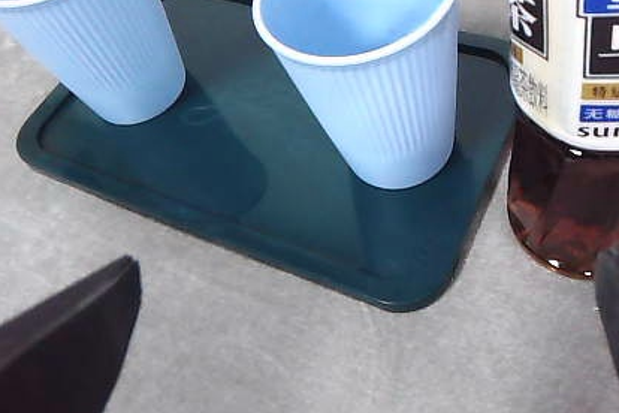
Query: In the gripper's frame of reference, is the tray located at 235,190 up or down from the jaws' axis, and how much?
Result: down by 4 inches
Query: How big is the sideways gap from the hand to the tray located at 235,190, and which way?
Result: left by 3 inches
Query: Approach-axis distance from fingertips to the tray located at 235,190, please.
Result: 8 inches
